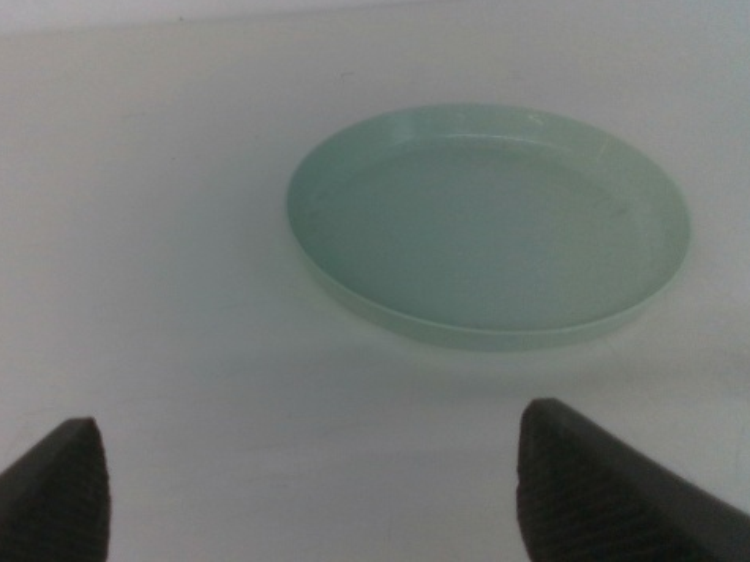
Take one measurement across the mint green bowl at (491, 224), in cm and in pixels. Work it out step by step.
True size: about 18.8 cm
Opposite edges: (292, 227), (689, 227)
Size in pixels = 689 - 292 = 397 px
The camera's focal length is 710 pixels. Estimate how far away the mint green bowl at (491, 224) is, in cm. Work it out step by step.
Depth = focal length * true size / size in pixels = 710 * 18.8 / 397 = 33.6 cm
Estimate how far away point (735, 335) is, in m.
0.298
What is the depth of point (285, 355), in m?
0.304
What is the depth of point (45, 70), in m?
0.532
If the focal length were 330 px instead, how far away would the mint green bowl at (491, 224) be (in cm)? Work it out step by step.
Depth = focal length * true size / size in pixels = 330 * 18.8 / 397 = 15.6 cm
